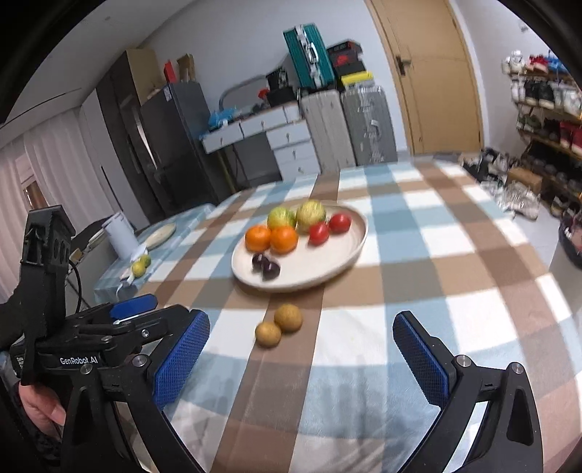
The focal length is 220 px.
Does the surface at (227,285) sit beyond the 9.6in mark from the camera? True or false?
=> True.
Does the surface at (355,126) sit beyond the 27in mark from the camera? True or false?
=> True.
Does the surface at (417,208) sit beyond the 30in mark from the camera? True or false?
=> False.
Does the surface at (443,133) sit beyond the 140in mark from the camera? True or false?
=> False.
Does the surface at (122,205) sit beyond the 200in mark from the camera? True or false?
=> False.
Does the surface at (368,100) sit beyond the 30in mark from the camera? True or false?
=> True.
